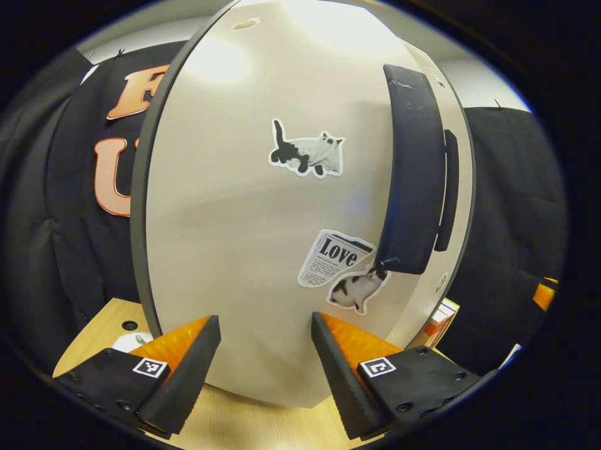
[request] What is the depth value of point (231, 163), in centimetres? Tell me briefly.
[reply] Seen from the camera, point (231, 163) lies at a depth of 12.0 cm.
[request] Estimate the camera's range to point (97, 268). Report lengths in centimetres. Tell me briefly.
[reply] The estimated depth of point (97, 268) from the camera is 46.9 cm.
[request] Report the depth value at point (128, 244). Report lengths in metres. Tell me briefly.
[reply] The range from the camera to point (128, 244) is 0.509 m.
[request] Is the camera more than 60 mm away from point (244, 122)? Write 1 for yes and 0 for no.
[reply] 1
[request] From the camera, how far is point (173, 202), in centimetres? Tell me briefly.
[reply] In this image, the depth of point (173, 202) is roughly 11.6 cm.
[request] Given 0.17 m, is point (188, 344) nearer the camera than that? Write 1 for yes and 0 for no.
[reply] 1
